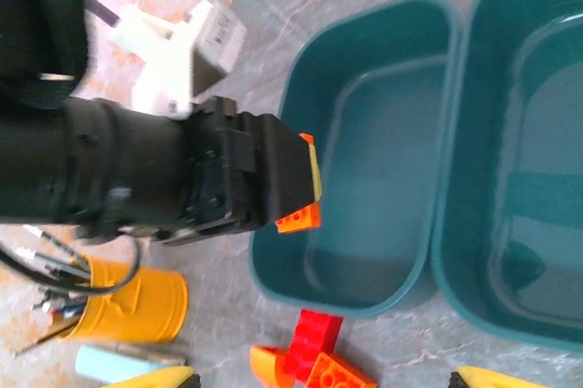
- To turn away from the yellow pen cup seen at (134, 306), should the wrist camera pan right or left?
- Right.
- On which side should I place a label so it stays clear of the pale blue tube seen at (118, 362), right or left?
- Right.
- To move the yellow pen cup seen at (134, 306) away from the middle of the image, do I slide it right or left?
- Left.
